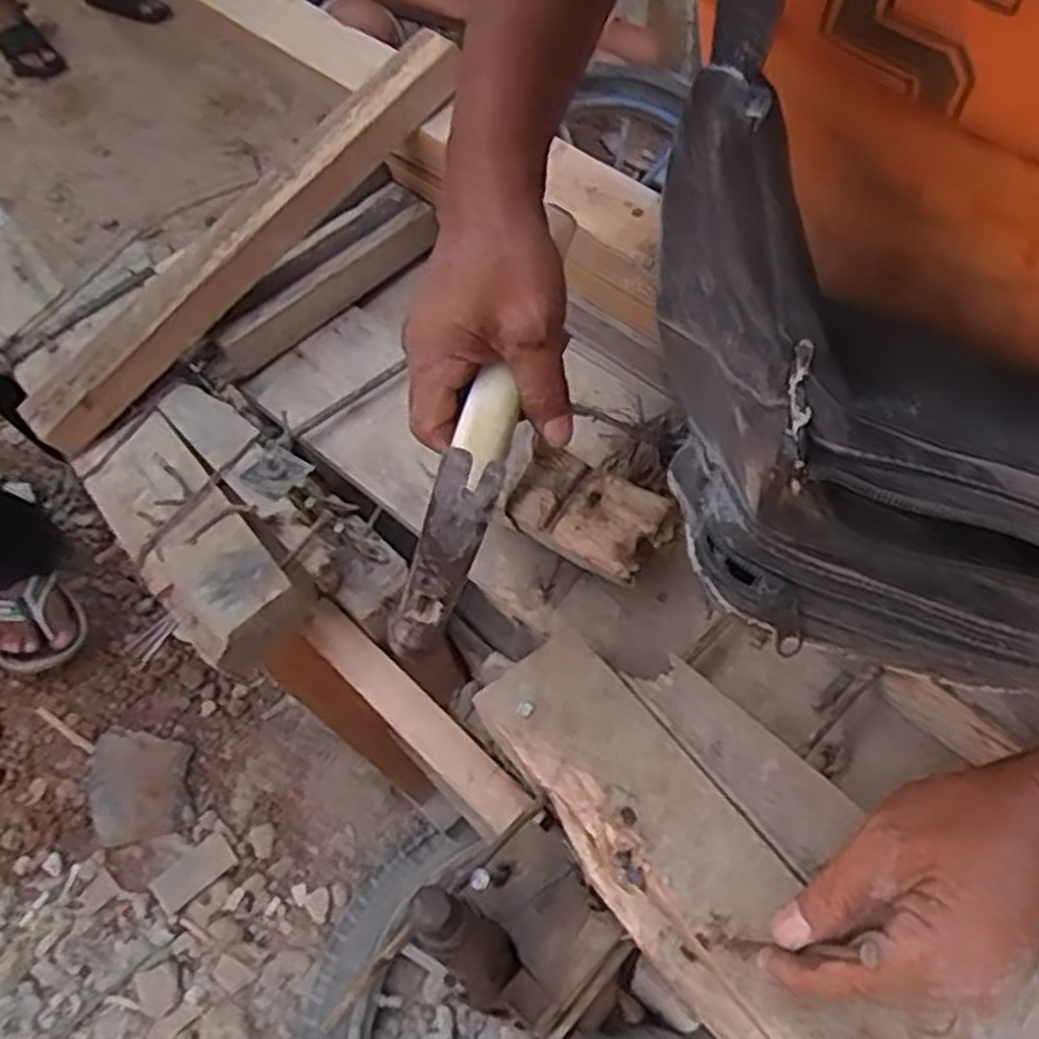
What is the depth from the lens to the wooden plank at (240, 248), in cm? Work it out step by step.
Edges: (42, 437), (453, 44)
True size across the view ≈ 40.9 cm
Size in pixels = √((453 - 42)² + (437 - 44)²) = 569 px
Focal length ≈ 870 px
Depth = focal length · true size / size in pixels = 870 · 40.9 / 569 = 62.5 cm
